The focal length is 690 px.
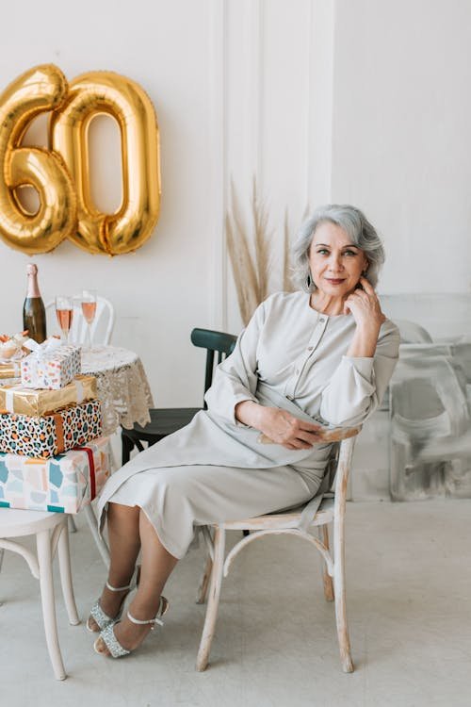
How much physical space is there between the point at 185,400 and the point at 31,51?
5.79 ft

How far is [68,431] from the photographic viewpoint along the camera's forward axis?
188 cm

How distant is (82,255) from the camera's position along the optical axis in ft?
10.8

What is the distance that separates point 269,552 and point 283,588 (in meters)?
0.28

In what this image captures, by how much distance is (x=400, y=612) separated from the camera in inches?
89.2

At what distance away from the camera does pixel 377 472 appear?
10.6ft

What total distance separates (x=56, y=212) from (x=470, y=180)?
6.09 feet

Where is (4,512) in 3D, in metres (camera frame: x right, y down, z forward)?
(-0.61, 0.42, 1.83)

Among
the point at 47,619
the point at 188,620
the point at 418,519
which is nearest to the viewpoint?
the point at 47,619

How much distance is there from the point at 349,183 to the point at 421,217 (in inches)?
14.3

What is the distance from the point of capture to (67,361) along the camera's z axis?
6.25ft

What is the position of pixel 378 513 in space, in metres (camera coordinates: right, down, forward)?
(0.64, 0.71, 3.08)

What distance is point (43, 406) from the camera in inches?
72.0

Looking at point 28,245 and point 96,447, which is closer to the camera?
point 96,447

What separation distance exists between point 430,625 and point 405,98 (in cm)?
217

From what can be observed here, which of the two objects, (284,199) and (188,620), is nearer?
(188,620)

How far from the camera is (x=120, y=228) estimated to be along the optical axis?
3119mm

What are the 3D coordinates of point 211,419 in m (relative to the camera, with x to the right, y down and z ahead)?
(-0.07, 0.20, 2.13)

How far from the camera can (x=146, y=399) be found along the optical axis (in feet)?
8.13

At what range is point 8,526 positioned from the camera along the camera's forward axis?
176cm

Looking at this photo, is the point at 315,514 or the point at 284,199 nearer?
the point at 315,514

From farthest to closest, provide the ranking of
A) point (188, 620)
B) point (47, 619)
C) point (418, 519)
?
point (418, 519) → point (188, 620) → point (47, 619)

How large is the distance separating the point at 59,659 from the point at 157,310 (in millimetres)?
1803
